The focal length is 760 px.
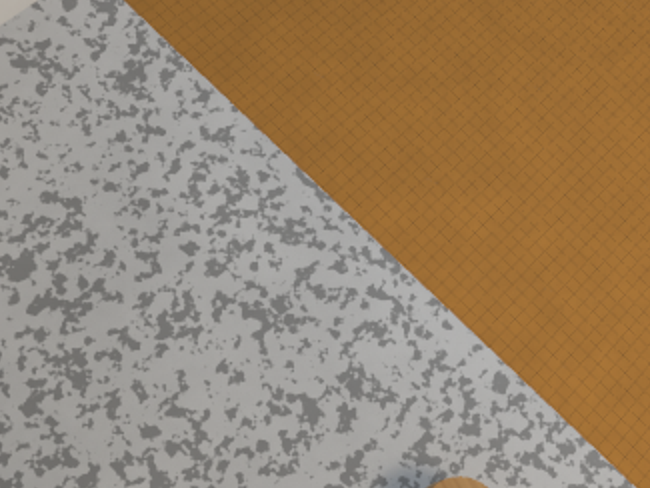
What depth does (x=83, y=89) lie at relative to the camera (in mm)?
456

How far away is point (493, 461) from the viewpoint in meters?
0.39

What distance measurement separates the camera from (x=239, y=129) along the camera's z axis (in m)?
0.45

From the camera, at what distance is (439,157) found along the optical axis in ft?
3.99

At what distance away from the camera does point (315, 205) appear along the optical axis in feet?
1.43

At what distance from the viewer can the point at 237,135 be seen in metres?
0.45
